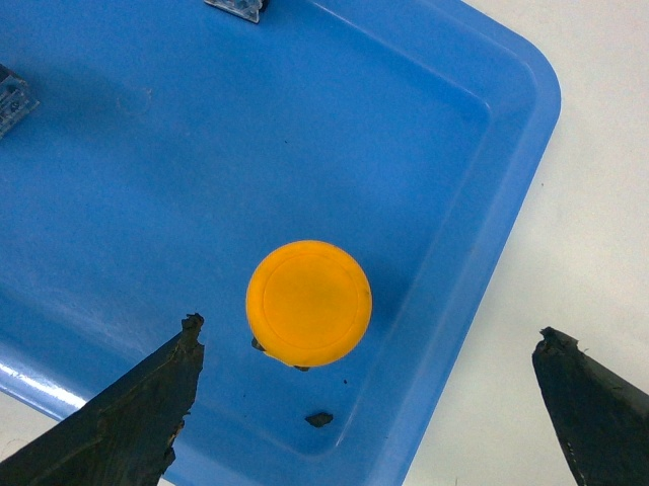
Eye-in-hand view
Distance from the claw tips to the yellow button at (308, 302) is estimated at 2.5 centimetres.
